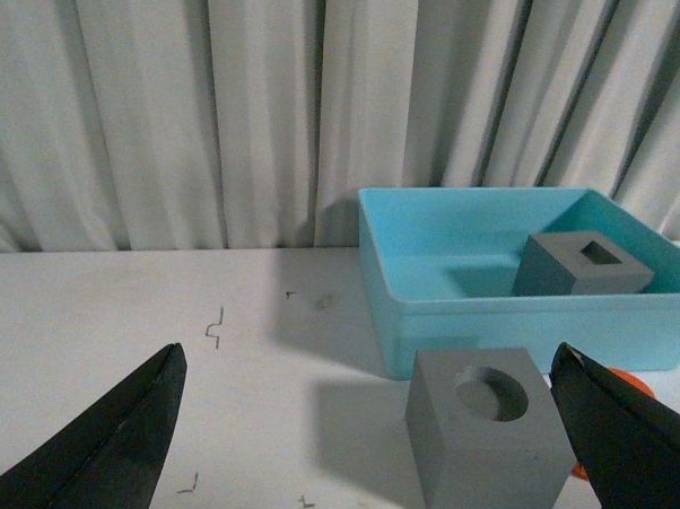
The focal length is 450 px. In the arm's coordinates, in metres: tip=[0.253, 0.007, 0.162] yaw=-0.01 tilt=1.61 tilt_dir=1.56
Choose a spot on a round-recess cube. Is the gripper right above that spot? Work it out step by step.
Round-recess cube: at (490, 439)
Spot straight below the gripper: below the image
Error right in the image ≈ 0.106 m
Error up in the image ≈ 0.115 m
Image right, in the arm's axes = (cos(yaw), sin(yaw)) = (cos(-0.01), sin(-0.01)) = (1.000, -0.010)
Image up, in the arm's axes = (-sin(yaw), cos(yaw)) = (0.010, 1.000)
Move = error right · image right + error up · image up = 0.106 · (1.000, -0.010) + 0.115 · (0.010, 1.000) = (0.107, 0.114) m
Target = tip + move = (0.253, 0.007) + (0.107, 0.114) = (0.360, 0.121) m
Length of the move = √(0.107² + 0.114²) = 0.156 m
Lined up (within 0.02 m)? 0.156 ≥ 0.02, so no
